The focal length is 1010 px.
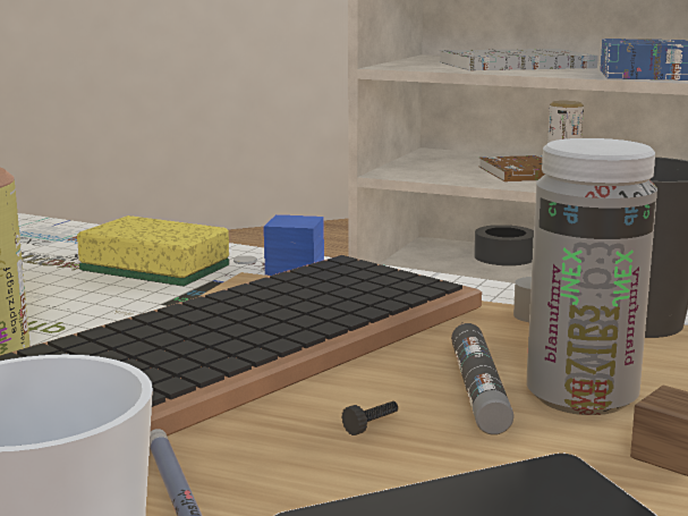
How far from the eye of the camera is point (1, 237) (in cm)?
56.8

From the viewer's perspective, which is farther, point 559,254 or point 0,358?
point 0,358

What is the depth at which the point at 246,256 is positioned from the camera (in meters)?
0.81

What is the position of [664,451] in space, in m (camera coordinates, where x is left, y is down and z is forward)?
(-0.147, 0.089, 0.455)

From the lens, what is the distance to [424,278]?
0.69 m

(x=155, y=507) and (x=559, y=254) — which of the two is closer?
(x=155, y=507)

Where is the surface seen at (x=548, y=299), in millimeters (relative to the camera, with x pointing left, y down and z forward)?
(-103, 21, 506)

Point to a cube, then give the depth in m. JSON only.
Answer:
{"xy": [674, 430], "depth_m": 0.450}

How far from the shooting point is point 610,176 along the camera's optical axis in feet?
1.56

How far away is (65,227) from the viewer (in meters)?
0.91

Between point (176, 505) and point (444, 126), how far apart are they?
61.86 inches

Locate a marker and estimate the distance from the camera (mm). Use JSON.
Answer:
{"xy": [482, 380], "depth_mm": 513}

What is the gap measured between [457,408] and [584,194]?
0.428 ft

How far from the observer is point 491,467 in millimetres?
444

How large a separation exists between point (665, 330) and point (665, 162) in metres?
0.11

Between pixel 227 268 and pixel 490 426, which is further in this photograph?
pixel 227 268

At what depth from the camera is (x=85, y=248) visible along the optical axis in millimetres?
768

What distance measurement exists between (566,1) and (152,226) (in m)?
1.21

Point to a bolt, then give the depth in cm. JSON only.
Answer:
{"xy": [361, 419], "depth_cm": 48.9}

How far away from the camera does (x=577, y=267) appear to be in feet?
1.61
